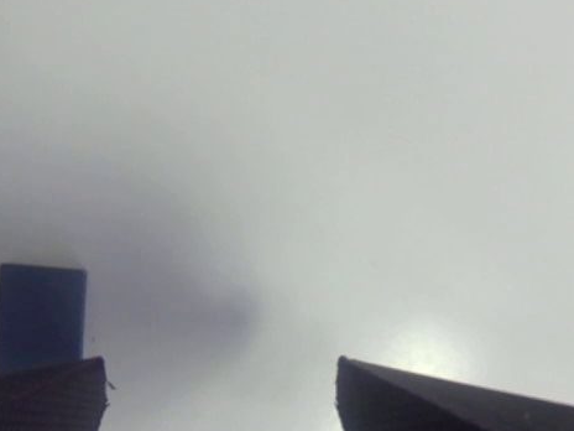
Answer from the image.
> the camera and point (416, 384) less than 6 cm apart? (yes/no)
No.
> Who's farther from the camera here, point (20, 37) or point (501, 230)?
Point (501, 230).
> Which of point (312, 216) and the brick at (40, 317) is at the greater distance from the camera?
Point (312, 216).
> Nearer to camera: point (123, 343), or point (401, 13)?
Point (123, 343).
